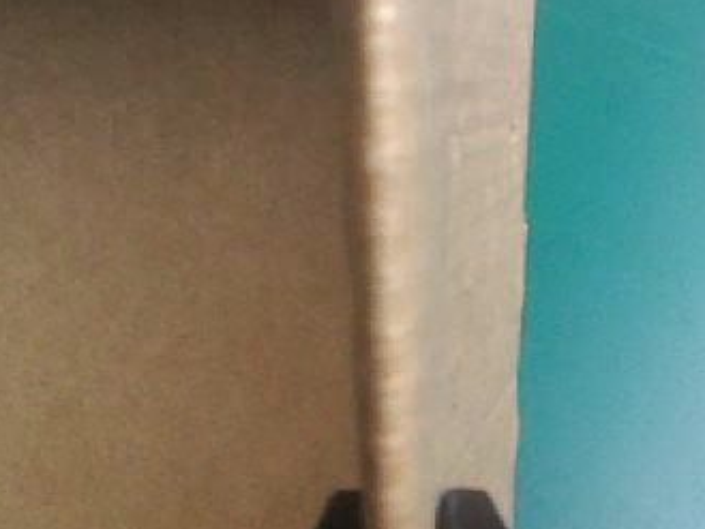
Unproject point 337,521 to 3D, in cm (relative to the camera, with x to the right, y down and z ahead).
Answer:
(-0.2, 2.6, 10.8)

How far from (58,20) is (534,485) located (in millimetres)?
275

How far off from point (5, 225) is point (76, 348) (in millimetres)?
26

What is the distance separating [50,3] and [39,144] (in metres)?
0.03

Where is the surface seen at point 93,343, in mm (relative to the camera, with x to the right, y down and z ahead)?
(-48, 15, 199)

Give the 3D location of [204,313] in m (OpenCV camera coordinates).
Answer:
(-0.027, 0.009, 0.191)

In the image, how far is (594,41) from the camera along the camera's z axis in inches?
19.98

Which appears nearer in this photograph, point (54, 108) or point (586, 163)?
point (54, 108)

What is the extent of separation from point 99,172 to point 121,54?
0.02 m

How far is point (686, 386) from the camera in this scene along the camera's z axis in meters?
0.41

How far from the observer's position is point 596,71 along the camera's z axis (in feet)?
1.63

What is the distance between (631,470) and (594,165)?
14.2 cm

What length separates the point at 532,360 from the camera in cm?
42.7

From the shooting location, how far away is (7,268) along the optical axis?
201mm

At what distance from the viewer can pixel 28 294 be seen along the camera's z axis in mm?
201

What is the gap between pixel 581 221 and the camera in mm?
456

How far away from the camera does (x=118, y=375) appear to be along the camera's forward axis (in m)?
0.20

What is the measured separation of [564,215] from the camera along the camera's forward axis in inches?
18.10

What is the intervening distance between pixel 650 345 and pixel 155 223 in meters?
0.28

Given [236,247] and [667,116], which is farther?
[667,116]
